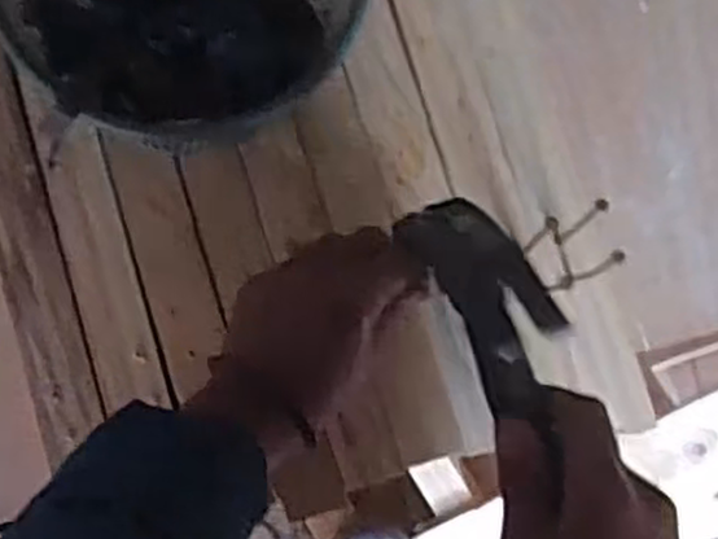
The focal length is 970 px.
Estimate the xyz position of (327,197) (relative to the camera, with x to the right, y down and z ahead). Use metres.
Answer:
(-0.019, -0.041, 0.562)

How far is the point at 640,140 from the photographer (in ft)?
2.137

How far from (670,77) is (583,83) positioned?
5.5 centimetres

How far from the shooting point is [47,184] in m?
0.533

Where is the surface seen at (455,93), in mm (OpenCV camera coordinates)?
(54, -101, 577)

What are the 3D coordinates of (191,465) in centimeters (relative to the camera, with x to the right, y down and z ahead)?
(-7.2, 8.4, 40.6)

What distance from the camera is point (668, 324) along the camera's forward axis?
62.1 centimetres

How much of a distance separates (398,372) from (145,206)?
0.169 meters

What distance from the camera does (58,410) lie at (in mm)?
511

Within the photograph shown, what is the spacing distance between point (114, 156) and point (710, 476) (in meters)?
0.741

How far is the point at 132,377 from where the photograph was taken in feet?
1.712

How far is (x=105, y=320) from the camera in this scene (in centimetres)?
52.7

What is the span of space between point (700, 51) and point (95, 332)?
16.86 inches

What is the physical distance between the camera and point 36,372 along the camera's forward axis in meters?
0.514

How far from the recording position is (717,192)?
0.644m

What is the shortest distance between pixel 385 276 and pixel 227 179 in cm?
12.1

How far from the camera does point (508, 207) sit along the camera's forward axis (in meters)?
0.570

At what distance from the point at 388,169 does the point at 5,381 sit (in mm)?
261
